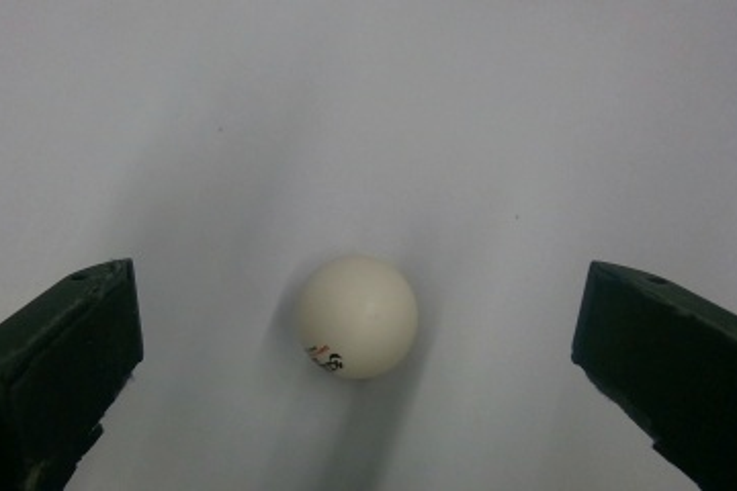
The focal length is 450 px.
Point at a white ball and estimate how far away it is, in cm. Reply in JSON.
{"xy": [357, 301], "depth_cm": 13.4}
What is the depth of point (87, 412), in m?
0.068
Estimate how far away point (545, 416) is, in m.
0.156
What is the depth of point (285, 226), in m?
0.180
